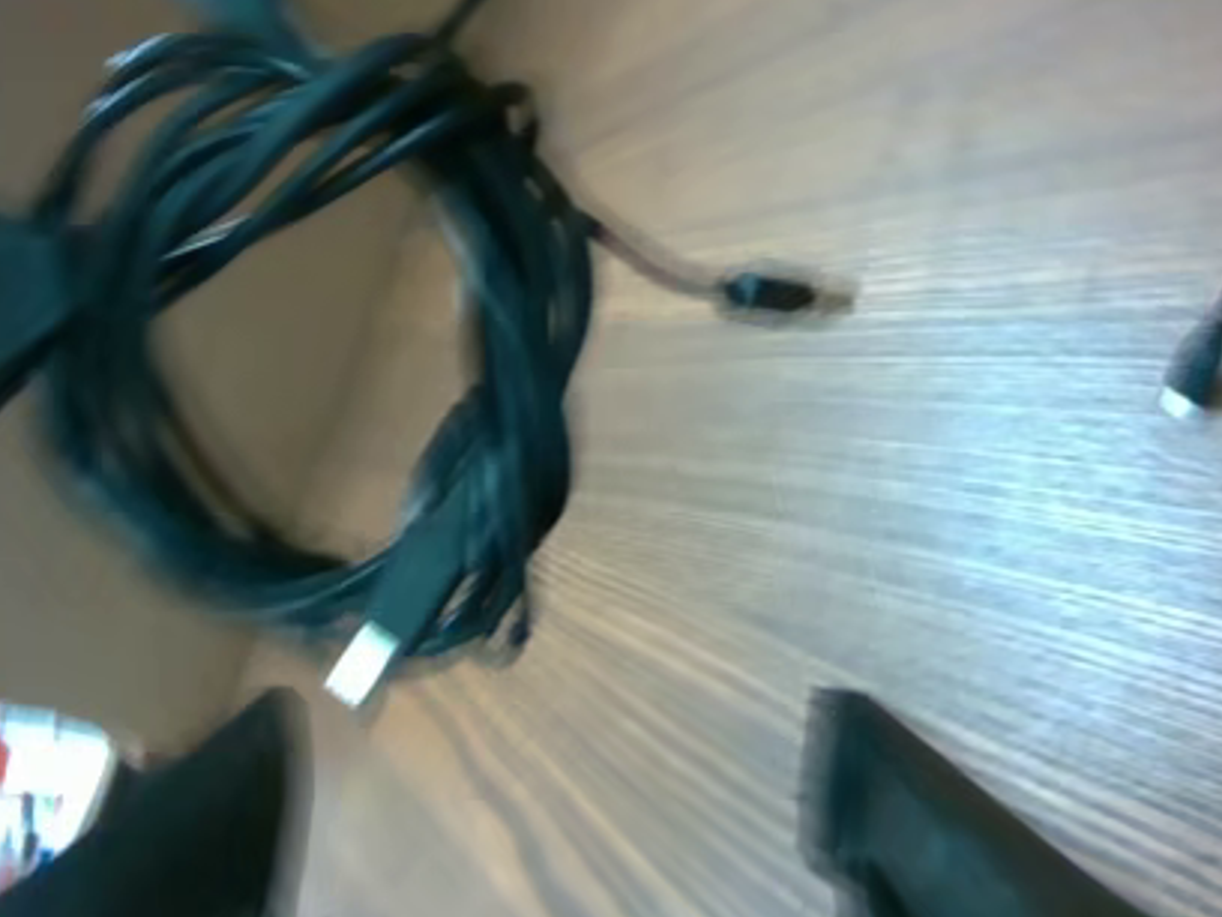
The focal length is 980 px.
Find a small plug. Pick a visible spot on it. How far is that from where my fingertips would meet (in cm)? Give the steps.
Where the fingertips would meet: at (569, 735), depth ≈ 9.5 cm
Small plug: at (1190, 385), depth ≈ 24.8 cm
Ahead = object depth - fingertip depth = 24.8 - 9.5 = 15.3 cm
Right of the fingertips ≈ 15.9 cm
Down from the fingertips ≈ -3.3 cm
Straight-line distance = sqrt(ahead^2 + right^2 + down^2) = sqrt(15.3^2 + 15.9^2 + (-3.3)^2) = 22.3 cm
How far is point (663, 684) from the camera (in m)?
0.380
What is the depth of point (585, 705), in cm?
41.7
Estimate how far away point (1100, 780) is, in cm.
23.3
